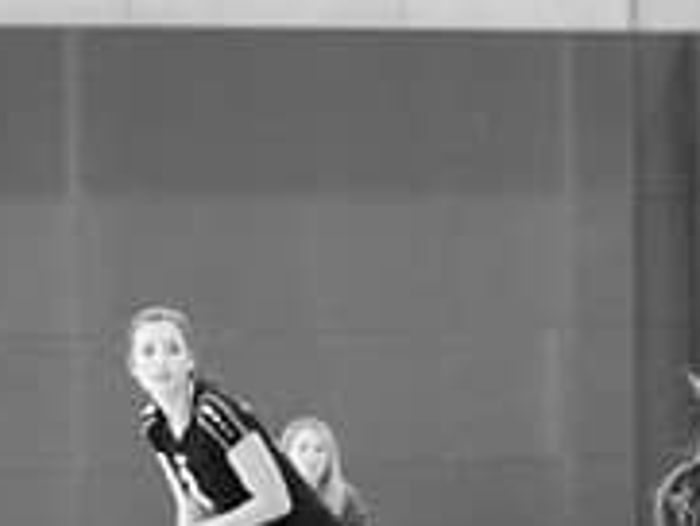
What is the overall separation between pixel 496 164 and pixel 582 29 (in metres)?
0.99

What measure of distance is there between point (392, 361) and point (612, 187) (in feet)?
5.75

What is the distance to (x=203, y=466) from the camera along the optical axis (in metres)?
10.8

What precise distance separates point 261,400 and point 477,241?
5.39 feet

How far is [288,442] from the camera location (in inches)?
534

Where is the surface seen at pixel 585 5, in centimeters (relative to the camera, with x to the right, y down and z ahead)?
(144, -157, 1907)

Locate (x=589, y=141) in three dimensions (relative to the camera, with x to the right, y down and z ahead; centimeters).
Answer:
(146, -74, 1904)

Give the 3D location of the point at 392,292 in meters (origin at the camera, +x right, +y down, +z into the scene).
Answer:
(0.25, 0.17, 18.71)

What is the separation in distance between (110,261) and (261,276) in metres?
0.93

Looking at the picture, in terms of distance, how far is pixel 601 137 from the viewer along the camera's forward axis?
1905 centimetres

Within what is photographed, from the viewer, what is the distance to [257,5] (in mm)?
18603

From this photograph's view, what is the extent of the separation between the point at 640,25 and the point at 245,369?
324 centimetres

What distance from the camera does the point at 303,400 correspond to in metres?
18.6

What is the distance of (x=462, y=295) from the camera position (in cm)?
1882

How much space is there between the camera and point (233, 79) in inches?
726

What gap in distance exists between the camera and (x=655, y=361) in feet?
62.7

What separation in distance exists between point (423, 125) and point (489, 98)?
0.44m

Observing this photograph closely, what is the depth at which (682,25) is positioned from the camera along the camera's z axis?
19226mm
